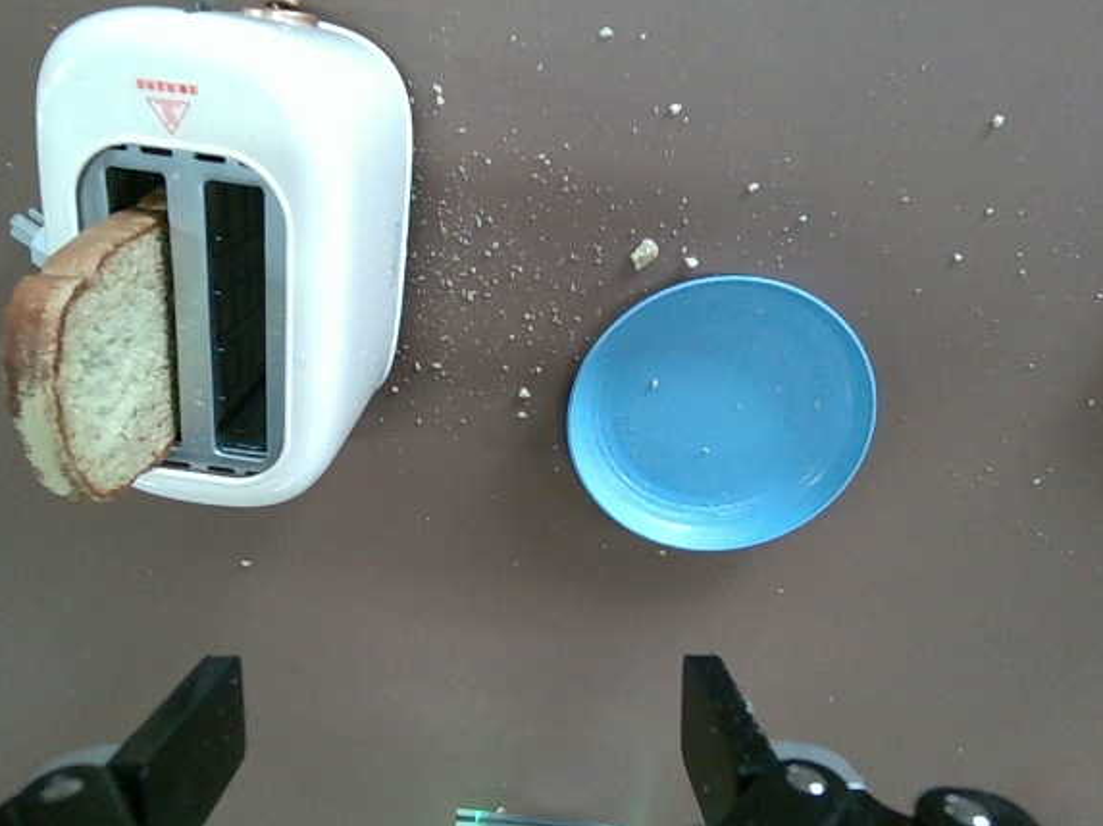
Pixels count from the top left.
- Horizontal direction for moving the blue plate at (722, 409) to the toaster? (left/right)
Answer in JSON.
- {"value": "left"}
- Is the blue plate at (722, 409) too wide relative to a 30 centimetres gripper opening? Answer in JSON.
- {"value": false}
- If someone slid the blue plate at (722, 409) over to the toaster, would it travel up or down in the frame? Answer in JSON.
- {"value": "up"}
- What is the depth of the blue plate at (722, 409) relative to the toaster, as seen from the camera: farther or closer? Answer in JSON.
- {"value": "farther"}
